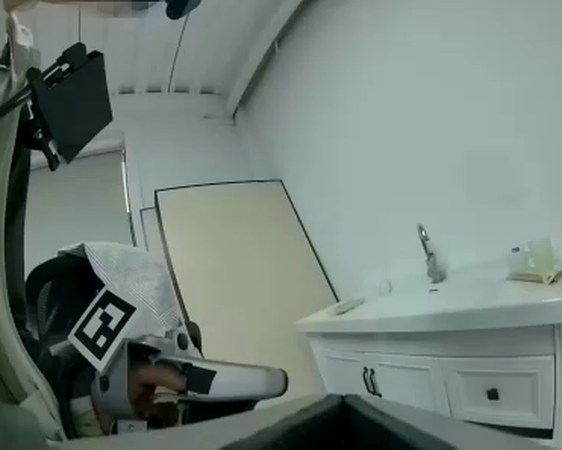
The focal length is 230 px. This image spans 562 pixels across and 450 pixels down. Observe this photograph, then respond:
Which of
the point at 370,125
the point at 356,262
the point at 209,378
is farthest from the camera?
the point at 356,262

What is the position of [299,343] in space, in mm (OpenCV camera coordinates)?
(82, 683, 1217)

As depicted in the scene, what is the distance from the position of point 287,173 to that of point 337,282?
94.2 centimetres

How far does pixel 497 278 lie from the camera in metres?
0.534

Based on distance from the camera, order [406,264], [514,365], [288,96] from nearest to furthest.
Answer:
[514,365]
[406,264]
[288,96]

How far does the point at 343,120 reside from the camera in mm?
1308

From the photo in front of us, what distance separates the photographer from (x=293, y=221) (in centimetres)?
173.0

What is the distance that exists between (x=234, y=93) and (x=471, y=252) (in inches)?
99.72

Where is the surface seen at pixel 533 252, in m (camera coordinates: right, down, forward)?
(0.768, 0.035, 0.435)

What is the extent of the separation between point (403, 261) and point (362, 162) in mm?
578

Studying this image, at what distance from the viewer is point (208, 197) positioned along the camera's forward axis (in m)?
1.600

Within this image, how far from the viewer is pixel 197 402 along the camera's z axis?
0.150 m

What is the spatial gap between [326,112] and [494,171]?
1055 mm

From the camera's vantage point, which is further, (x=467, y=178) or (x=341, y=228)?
(x=341, y=228)

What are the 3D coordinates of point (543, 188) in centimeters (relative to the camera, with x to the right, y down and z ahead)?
(86.3, -19.5, 47.6)

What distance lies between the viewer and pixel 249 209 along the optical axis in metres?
1.653

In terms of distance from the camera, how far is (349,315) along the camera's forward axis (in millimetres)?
754

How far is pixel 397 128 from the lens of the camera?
100.1 cm

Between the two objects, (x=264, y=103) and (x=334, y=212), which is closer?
(x=334, y=212)

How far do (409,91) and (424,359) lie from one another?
1.130 meters

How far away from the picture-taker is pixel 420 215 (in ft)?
3.029

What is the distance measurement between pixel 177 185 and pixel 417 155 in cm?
181.4
